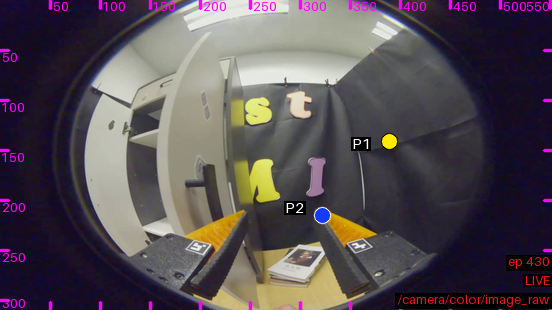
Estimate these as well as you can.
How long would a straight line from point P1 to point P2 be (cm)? 78.6
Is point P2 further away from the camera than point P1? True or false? False
